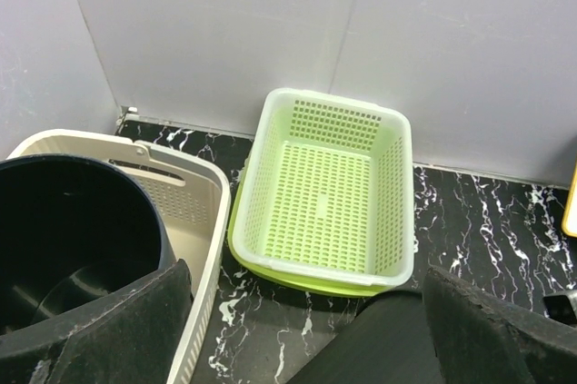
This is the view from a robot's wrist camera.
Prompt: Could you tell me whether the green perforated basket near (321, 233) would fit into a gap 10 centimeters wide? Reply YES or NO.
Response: NO.

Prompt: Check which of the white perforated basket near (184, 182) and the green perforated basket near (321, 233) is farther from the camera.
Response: That would be the green perforated basket.

